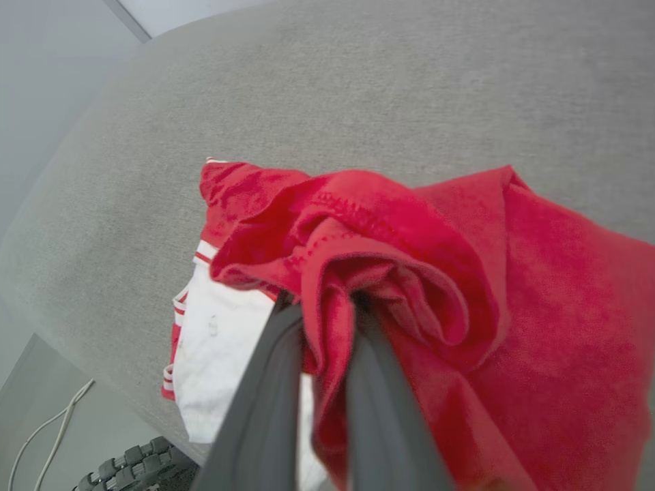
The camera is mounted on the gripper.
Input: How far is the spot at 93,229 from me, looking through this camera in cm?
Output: 34.4 cm
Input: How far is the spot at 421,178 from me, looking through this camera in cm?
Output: 21.4 cm
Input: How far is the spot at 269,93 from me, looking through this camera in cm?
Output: 31.9 cm
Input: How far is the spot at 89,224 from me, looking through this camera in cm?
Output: 35.3 cm
